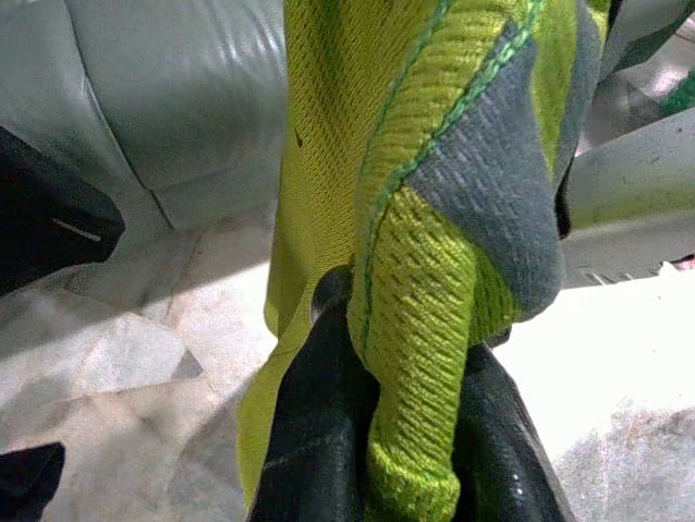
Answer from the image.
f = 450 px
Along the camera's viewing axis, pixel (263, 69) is 528mm out.
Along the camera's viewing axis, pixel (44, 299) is 785mm out.
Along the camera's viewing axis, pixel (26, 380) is 722mm out.
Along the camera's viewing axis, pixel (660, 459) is 813mm out.
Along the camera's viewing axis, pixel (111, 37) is 510mm out.
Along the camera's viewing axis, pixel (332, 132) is 92mm out.
